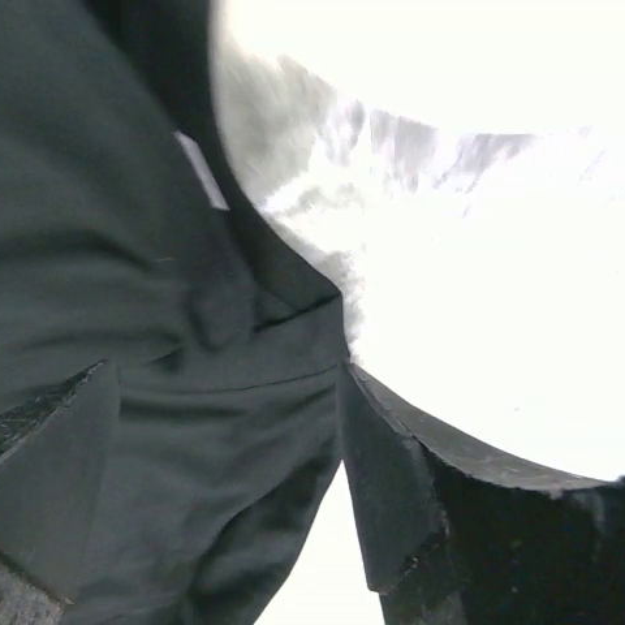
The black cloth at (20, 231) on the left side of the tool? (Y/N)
Y
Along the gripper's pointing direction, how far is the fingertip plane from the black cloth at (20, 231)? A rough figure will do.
around 6 cm
